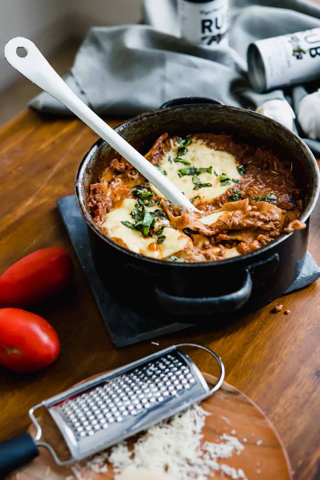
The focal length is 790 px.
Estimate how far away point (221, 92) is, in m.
1.021
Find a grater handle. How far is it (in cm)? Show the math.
Pixel: (215, 357)
Opposite edges: (194, 343), (223, 380)
Span in pixels = sqrt((223 - 194)^2 + (380 - 343)^2) = 47 px
Physical span: about 4.2 cm
Depth = focal length * physical span / span in pixels = 790 * 4.2 / 47 = 70.6 cm
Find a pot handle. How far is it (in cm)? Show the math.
Pixel: (206, 302)
Opposite edges: (161, 305), (250, 294)
Span in pixels = sqrt((250 - 161)^2 + (305 - 294)^2) = 90 px
Physical span: about 7.6 cm
Depth = focal length * physical span / span in pixels = 790 * 7.6 / 90 = 66.7 cm
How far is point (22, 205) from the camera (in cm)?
91.4
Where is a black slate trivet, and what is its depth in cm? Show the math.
Pixel: (105, 302)
Opposite edges: (56, 202), (143, 340)
Span in pixels = sqrt((143 - 56)^2 + (340 - 202)^2) = 163 px
Physical span: about 15.8 cm
Depth = focal length * physical span / span in pixels = 790 * 15.8 / 163 = 76.6 cm
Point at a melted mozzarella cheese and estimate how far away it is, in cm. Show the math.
Pixel: (198, 161)
Opposite edges: (158, 165), (239, 173)
Span in pixels = sqrt((239 - 158)^2 + (173 - 165)^2) = 81 px
Physical span: about 8.6 cm
Depth = focal length * physical span / span in pixels = 790 * 8.6 / 81 = 83.9 cm
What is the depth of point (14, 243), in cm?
86.5
